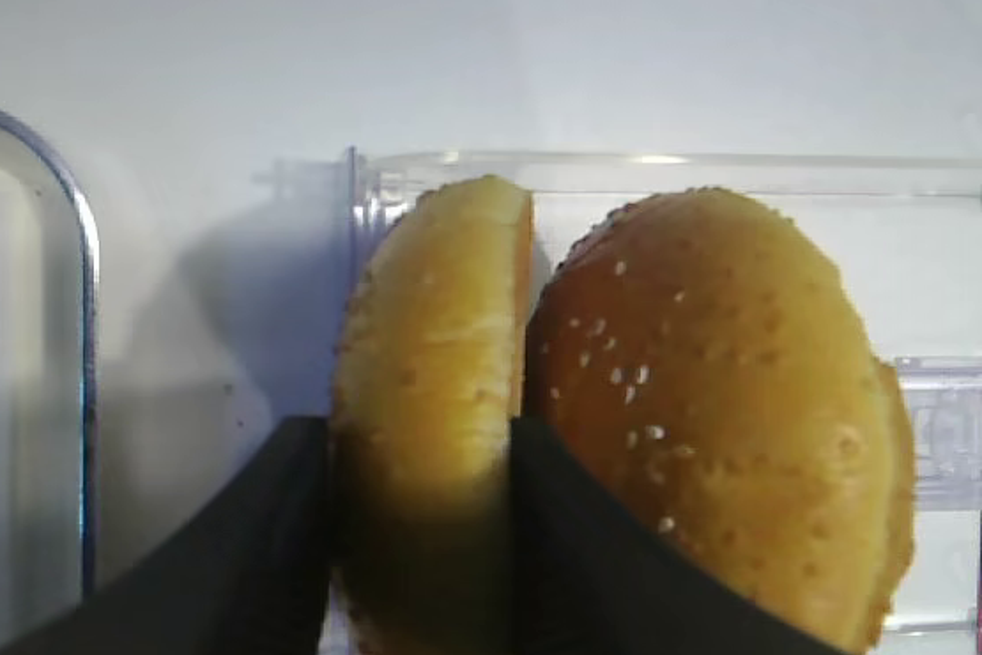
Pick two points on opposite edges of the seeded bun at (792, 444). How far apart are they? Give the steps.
True span ≈ 7.0 cm
Edges: (580, 240), (910, 558)
Apparent span = √((910 − 580)² + (558 − 240)²) = 458 px
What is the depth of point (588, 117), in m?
0.210
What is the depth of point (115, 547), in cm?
19.5
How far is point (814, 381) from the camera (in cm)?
11.3
